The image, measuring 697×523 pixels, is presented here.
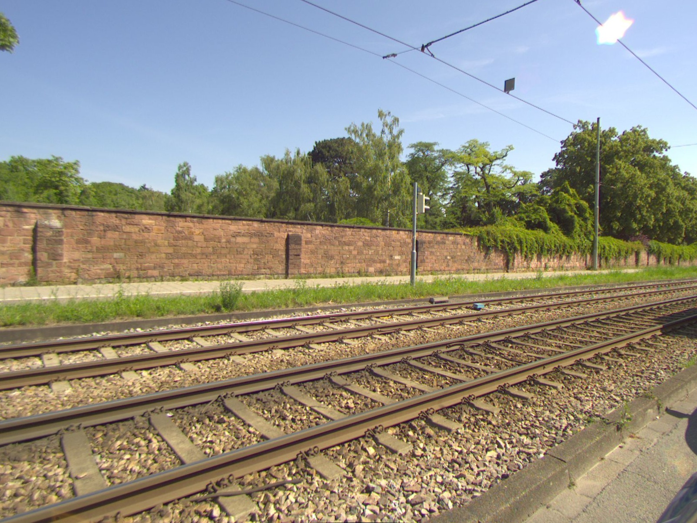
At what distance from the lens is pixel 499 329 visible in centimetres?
808

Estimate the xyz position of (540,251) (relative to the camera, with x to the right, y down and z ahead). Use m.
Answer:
(12.43, -0.62, 27.59)

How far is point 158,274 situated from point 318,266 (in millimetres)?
5810

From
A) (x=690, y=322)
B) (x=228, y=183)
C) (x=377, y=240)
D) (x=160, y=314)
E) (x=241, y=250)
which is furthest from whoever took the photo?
(x=228, y=183)

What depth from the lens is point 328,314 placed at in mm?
8934

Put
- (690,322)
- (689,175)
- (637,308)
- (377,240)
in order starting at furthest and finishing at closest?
(689,175)
(377,240)
(637,308)
(690,322)

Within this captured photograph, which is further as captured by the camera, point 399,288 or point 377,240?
point 377,240

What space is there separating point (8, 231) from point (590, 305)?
15759 mm

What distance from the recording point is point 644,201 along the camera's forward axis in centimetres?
4356

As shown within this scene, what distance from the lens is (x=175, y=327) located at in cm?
770

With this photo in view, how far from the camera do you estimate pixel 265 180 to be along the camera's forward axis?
2599 inches

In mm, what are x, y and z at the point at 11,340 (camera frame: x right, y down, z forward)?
(-4858, 1102, 6440)

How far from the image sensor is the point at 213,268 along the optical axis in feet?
46.9

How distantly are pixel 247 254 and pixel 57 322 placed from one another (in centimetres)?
825

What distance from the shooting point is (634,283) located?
21430mm

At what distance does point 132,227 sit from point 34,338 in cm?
673

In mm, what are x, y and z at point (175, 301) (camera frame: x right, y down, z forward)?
(-3372, 758, 8592)

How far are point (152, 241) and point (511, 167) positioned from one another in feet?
131

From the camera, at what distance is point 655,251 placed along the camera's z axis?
45.6 m

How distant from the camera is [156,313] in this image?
311 inches

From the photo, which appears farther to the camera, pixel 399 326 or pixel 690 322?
pixel 690 322

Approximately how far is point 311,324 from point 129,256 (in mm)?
7102

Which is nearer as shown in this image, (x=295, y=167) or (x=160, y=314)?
(x=160, y=314)
